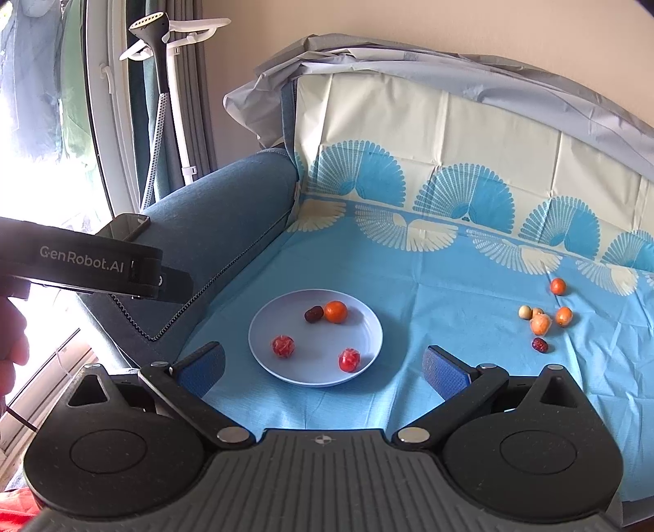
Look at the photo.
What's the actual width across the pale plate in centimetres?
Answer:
approximately 19.3 cm
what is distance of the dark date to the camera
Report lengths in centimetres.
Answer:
approximately 48.0 cm
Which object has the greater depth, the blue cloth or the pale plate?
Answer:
the blue cloth
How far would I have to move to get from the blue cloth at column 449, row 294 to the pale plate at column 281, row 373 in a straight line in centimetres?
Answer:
approximately 33.7 cm
